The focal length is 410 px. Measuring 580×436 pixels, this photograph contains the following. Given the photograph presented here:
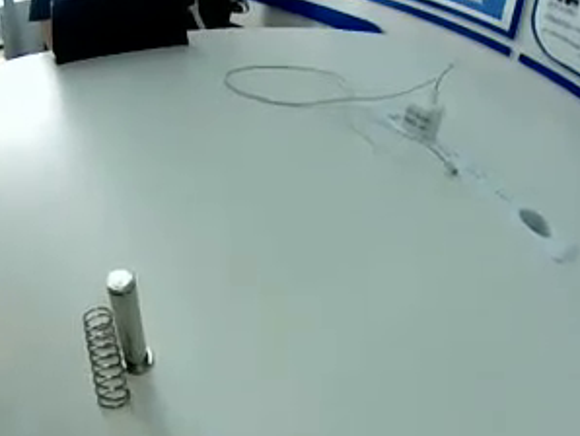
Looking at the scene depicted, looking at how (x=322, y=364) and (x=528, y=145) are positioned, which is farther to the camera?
(x=528, y=145)

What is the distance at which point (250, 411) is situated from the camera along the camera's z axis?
16.8 cm

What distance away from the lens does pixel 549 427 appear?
0.180 metres

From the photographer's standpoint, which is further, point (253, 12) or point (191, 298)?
point (253, 12)

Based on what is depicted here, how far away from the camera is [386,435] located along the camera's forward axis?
0.169 meters

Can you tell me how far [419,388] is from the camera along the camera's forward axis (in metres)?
0.192

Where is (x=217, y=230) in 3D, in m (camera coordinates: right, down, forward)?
(-0.047, 0.008, 0.264)

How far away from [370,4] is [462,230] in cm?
274.4

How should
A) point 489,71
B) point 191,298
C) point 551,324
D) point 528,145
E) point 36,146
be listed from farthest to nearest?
point 489,71 → point 528,145 → point 36,146 → point 551,324 → point 191,298

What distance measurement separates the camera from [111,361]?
0.174 meters

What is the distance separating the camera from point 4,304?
18.6 cm

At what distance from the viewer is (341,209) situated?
0.308 m

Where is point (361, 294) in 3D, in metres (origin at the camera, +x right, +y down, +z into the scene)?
(0.043, 0.045, 0.239)

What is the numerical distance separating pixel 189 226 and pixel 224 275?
0.163ft

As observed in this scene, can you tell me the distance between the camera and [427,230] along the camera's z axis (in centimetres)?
30.5

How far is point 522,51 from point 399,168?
6.501 feet

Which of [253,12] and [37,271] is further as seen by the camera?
[253,12]

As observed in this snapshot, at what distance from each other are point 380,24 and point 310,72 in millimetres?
2351

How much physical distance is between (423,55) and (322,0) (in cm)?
246.0

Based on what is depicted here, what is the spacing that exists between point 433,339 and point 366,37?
0.872 meters

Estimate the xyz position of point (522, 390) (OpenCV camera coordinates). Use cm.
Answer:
(14.2, 9.5, 19.9)

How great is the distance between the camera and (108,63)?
0.544 metres

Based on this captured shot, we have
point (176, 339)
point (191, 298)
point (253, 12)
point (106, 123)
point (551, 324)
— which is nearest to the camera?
point (176, 339)
